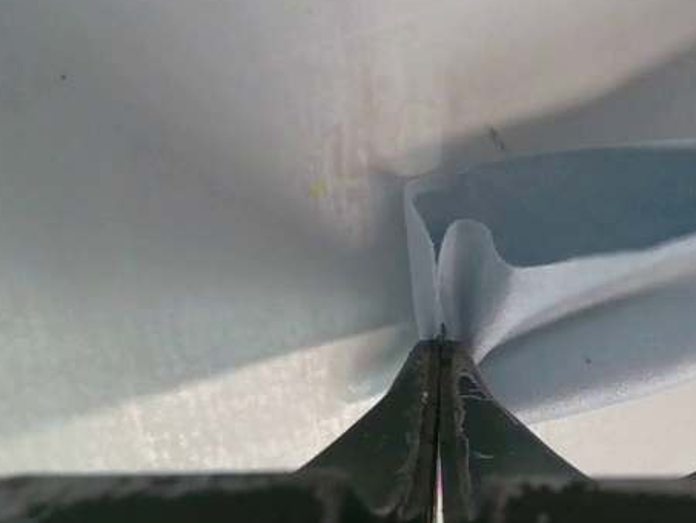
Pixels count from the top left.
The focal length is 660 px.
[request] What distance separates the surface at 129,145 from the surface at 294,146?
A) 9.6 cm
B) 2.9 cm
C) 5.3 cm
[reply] B
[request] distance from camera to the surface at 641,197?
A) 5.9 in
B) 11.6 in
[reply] A
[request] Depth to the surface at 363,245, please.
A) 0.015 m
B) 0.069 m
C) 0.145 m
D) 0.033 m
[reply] C
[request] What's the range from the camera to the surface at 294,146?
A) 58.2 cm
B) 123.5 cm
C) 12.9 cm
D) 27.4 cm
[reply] C
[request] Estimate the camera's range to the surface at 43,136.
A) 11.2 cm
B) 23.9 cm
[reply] A
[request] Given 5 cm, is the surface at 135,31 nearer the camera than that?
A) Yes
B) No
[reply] B
